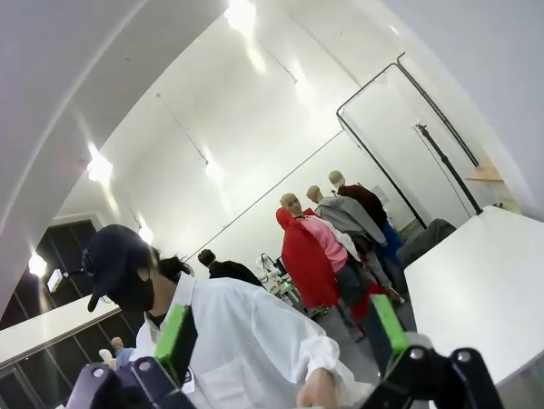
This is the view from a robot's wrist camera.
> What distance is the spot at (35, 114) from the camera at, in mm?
1328mm.
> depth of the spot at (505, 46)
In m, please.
0.82m.
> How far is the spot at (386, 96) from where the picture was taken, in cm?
337cm.
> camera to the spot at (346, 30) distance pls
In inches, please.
217in.
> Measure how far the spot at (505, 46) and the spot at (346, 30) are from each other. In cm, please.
547cm.
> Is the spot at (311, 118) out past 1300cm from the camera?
No.
